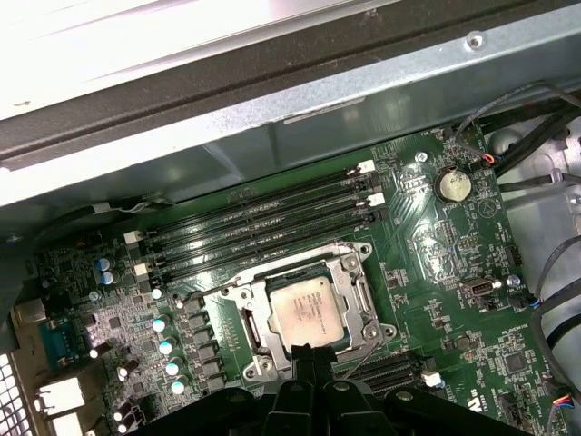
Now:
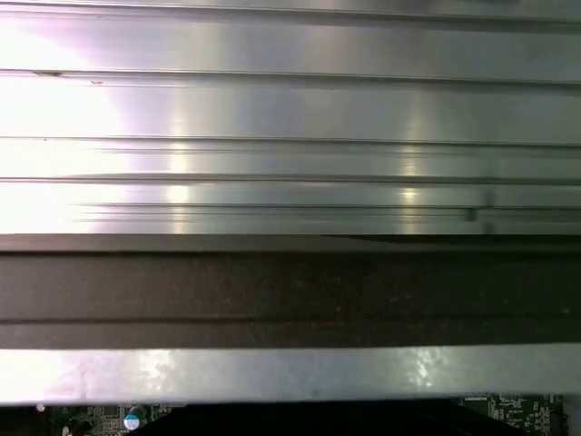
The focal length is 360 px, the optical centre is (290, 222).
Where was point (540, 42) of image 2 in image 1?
out of view
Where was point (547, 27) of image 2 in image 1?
out of view
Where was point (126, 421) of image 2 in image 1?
[161, 348]
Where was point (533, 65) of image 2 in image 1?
out of view
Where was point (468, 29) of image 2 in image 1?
out of view
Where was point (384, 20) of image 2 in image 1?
out of view
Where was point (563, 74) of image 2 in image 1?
out of view
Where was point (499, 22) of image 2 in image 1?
out of view
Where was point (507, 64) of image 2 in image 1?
out of view
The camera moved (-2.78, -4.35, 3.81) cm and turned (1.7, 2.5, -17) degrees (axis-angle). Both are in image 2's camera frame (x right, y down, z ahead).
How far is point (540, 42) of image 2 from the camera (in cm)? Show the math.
In image 1: out of view, so can't triangulate
Estimated depth ≈ 21.7 cm
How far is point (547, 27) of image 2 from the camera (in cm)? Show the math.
In image 1: out of view, so can't triangulate
Estimated depth ≈ 21.7 cm
